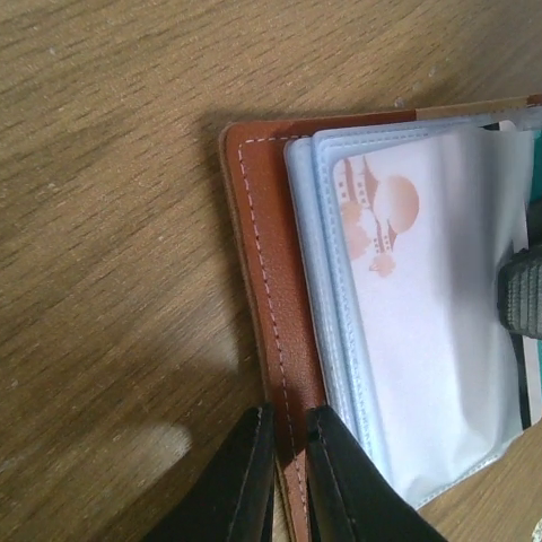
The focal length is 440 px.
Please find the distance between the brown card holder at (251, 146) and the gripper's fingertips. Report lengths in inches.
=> 2.4
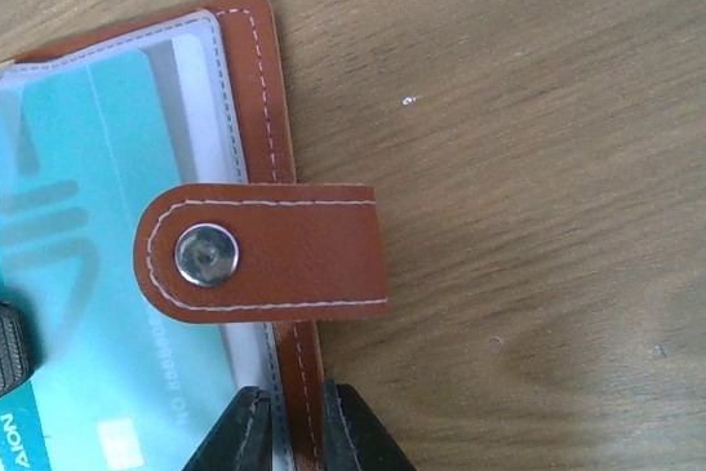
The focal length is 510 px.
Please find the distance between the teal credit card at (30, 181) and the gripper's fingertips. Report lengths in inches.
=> 2.7
